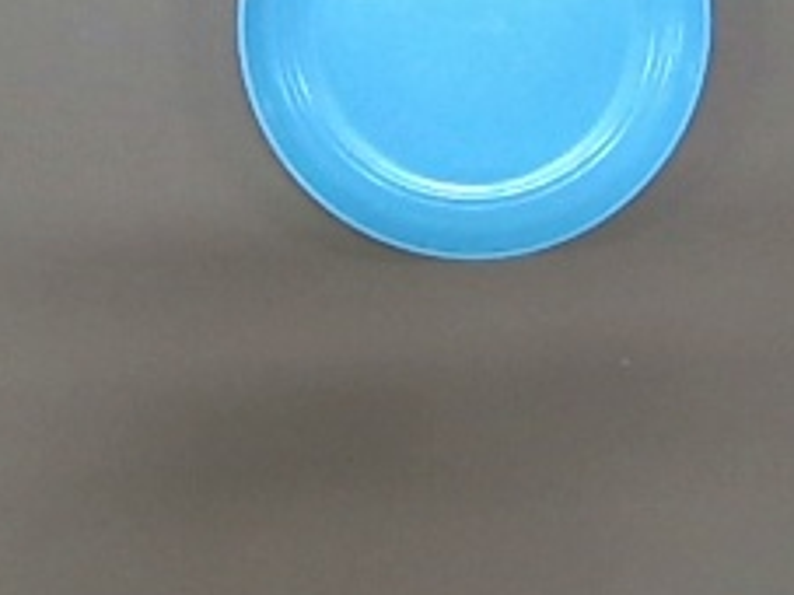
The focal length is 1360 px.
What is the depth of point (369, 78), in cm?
59.0
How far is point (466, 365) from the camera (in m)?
0.620
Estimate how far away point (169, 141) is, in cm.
60.0
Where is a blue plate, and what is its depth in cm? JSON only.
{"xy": [477, 22], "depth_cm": 58.9}
